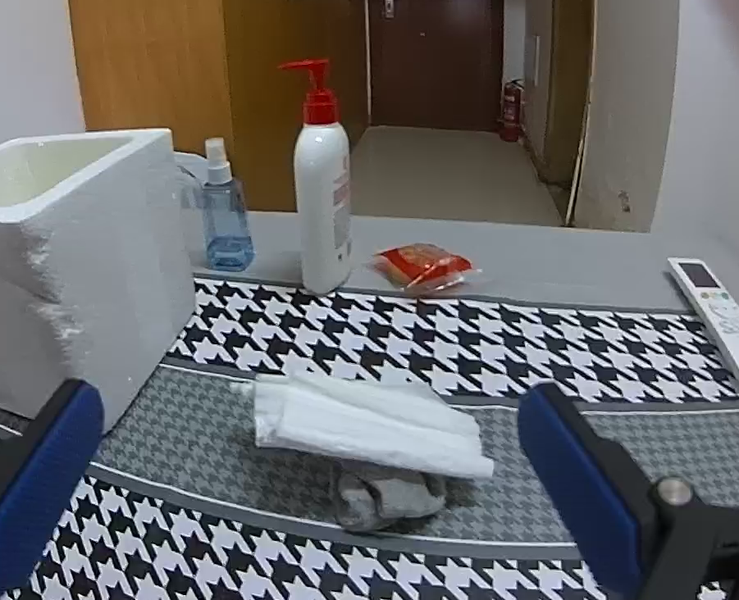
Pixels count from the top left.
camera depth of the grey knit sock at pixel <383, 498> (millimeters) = 236
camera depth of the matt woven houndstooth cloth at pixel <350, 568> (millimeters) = 232
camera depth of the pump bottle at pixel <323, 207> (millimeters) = 403
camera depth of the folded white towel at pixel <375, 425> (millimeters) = 254
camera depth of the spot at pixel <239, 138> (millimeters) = 1490
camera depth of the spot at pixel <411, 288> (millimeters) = 434
